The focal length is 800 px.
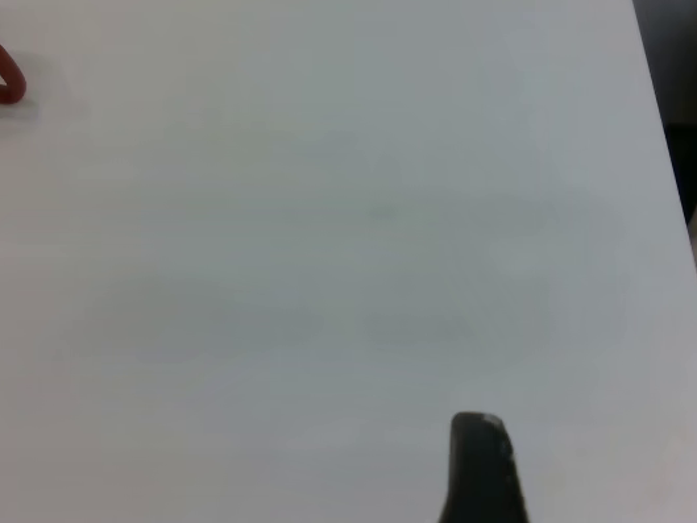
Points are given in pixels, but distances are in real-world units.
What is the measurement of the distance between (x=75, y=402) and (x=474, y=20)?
388 millimetres

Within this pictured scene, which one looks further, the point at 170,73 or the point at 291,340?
the point at 170,73

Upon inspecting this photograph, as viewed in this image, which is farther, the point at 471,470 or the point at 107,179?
the point at 107,179

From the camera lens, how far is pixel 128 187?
0.52m

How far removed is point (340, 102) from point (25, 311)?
247mm

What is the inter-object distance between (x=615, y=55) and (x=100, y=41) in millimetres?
374

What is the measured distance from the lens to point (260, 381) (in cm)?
46.0

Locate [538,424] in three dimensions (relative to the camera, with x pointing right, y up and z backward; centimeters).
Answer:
(10.6, -9.2, -45.2)

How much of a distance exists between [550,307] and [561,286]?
17 millimetres

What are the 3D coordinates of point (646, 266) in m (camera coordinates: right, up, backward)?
(0.185, -0.003, -0.502)

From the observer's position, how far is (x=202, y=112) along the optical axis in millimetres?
553

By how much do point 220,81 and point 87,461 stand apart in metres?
0.27

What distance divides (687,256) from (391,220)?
0.19 meters

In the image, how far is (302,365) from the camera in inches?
18.32

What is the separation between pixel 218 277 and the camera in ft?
1.61

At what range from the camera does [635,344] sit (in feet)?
1.56

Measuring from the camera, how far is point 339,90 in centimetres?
56.6

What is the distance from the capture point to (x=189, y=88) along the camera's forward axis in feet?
1.84

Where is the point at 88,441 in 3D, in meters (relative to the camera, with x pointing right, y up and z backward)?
(-0.142, -0.099, -0.441)

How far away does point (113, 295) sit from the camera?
19.07 inches

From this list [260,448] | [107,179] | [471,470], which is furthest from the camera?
[107,179]

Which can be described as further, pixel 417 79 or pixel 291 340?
pixel 417 79

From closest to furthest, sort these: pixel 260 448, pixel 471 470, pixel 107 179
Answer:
pixel 471 470, pixel 260 448, pixel 107 179
